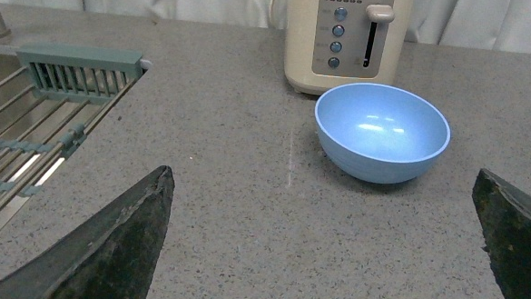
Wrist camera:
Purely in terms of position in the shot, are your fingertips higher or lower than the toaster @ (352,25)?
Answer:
lower
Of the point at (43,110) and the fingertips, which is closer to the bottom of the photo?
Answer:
the fingertips
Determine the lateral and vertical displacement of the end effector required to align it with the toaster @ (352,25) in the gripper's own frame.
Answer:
6.8 cm right / 5.8 cm down
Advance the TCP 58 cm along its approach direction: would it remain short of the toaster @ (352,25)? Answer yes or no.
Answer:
no
